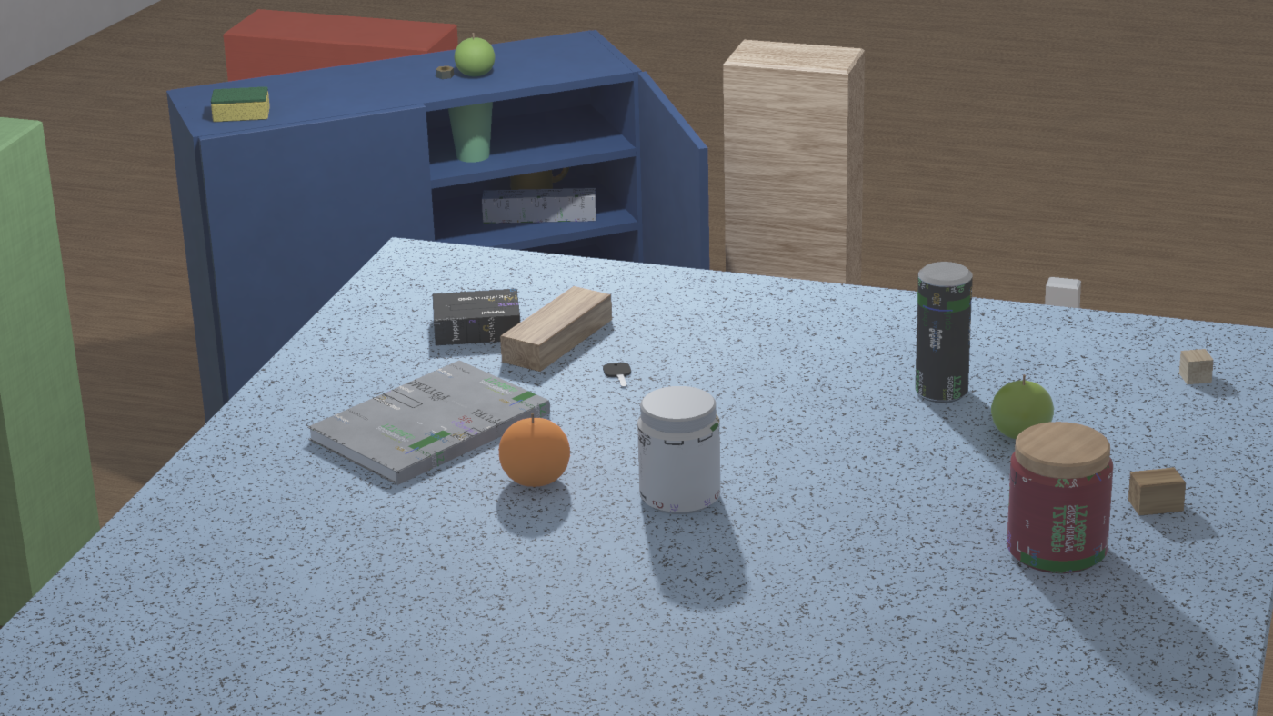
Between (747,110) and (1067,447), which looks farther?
(747,110)

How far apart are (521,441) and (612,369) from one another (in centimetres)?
26.7

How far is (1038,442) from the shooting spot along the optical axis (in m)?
2.13

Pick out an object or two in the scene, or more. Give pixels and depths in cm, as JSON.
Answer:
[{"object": "jar", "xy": [1059, 497], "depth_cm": 210.2}, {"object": "block", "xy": [1196, 366], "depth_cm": 245.3}]

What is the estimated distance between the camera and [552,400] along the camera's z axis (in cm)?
246.7

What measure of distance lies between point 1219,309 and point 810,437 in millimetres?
2532

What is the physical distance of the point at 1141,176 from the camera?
533.4 centimetres

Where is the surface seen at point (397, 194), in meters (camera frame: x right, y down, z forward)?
(-0.384, -0.263, 3.938)

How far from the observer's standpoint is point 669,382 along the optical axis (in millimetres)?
2495

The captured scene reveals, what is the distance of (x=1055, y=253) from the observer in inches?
195.90

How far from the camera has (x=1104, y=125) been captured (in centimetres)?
561.6

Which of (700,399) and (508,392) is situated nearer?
(700,399)

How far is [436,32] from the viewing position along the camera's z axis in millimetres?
5068

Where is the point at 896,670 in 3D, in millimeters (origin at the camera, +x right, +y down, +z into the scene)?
(214, 257, 2013)

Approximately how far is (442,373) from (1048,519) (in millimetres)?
683

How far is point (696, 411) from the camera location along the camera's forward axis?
7.285ft

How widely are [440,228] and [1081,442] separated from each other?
2.14 meters

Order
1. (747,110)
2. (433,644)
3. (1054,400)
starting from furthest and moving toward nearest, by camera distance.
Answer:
(747,110)
(1054,400)
(433,644)
